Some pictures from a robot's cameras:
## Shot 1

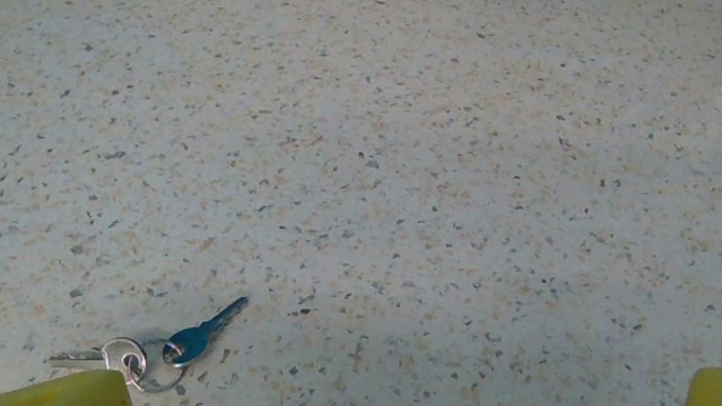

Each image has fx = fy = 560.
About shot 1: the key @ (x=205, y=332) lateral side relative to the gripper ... left
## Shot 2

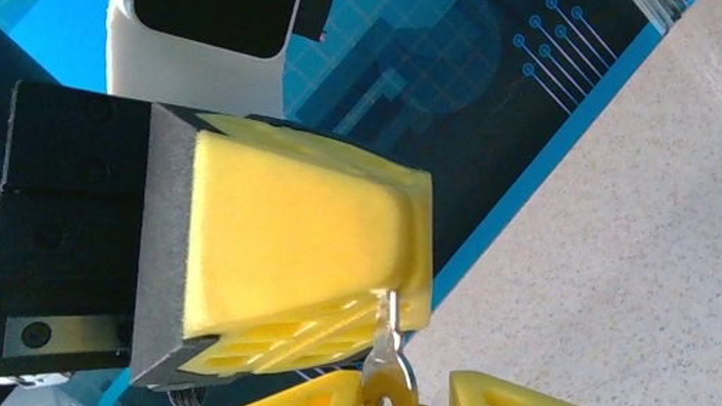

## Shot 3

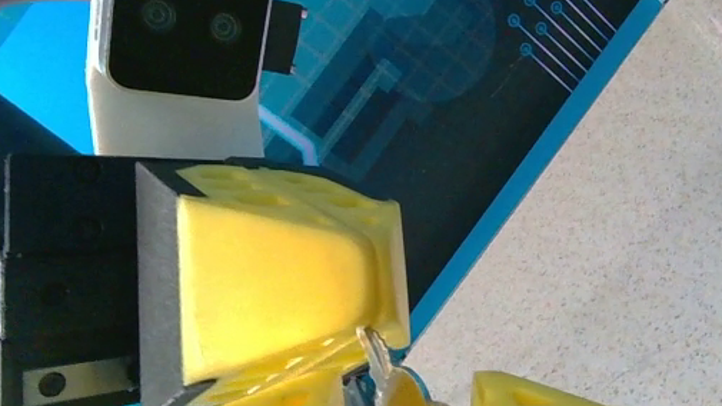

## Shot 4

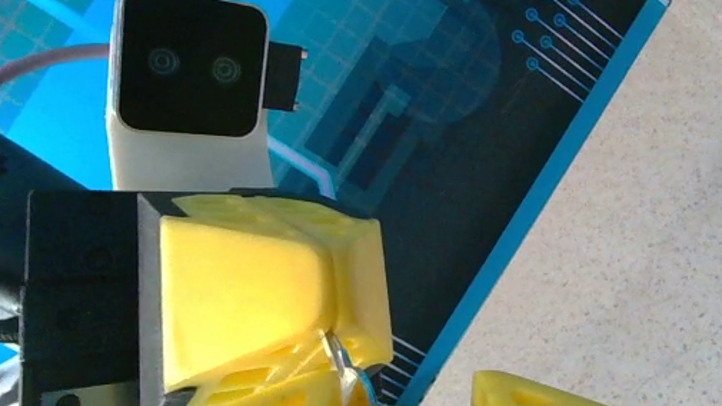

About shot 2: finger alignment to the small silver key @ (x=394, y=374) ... 0.2cm left / 0.7cm up
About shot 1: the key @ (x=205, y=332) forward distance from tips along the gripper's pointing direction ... 6.8cm
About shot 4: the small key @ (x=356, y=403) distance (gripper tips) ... 0.9cm
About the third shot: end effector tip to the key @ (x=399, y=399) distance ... 0.7cm
